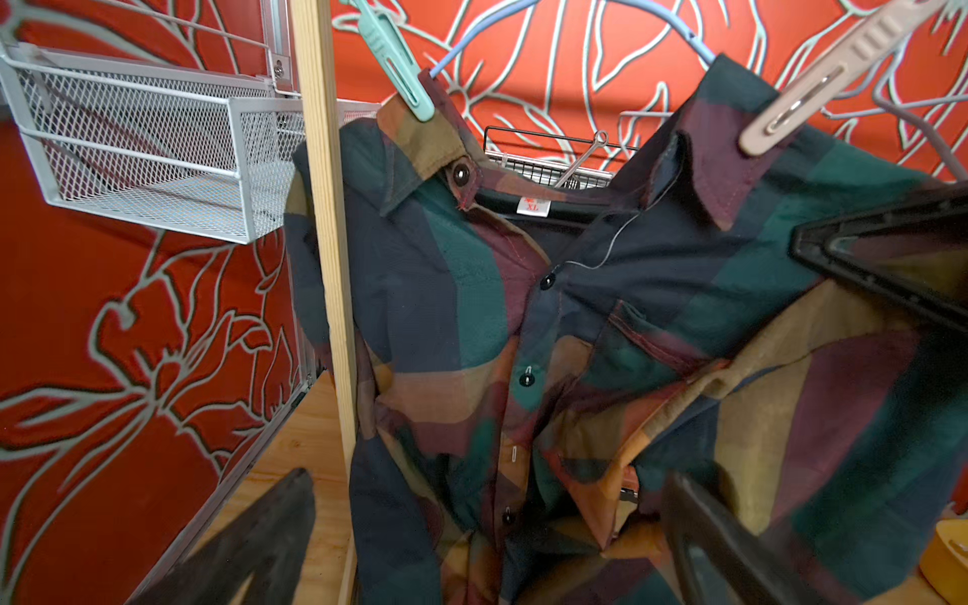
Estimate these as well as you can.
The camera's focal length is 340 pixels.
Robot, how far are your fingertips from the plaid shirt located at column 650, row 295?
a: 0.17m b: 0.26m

a

